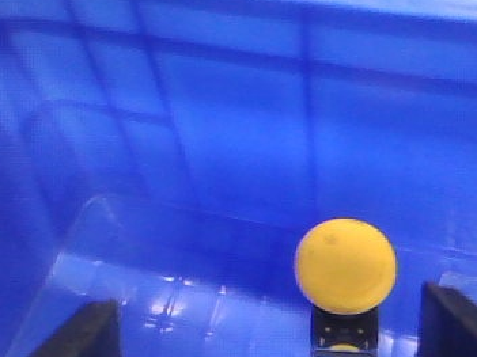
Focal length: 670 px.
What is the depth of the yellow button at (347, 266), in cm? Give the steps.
Real size ≈ 3.8 cm
Edges: (295, 266), (396, 266)
Size in the image = 396 - 295 = 101 px
Depth = focal length × real size / size in the image = 670 × 3.8 / 101 = 25.2 cm
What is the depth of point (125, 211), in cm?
36.5
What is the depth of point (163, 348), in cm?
32.0
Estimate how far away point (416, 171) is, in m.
0.279
